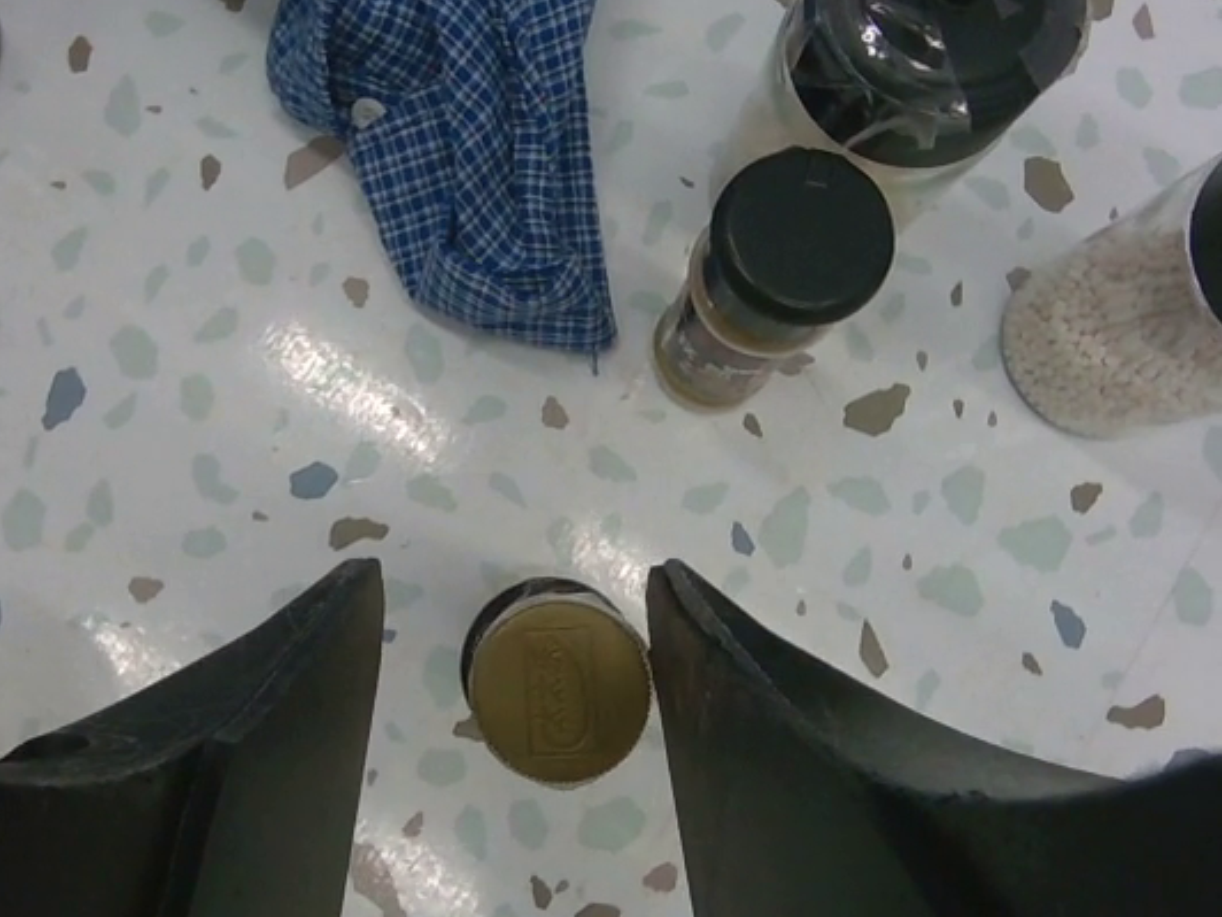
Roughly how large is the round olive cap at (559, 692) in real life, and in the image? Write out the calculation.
Real size ~ 2.7 cm
Edges: (479, 725), (645, 658)
Size in pixels = sqrt((645 - 479)**2 + (725 - 658)**2) = 179 px
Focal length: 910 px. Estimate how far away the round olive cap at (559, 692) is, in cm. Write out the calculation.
Distance = focal length * real size / size in pixels = 910 * 2.7 / 179 = 13.7 cm
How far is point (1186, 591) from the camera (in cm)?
29.2
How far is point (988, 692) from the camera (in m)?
0.287
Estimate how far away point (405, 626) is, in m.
0.289
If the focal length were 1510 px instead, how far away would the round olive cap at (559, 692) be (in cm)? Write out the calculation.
Distance = focal length * real size / size in pixels = 1510 * 2.7 / 179 = 22.8 cm
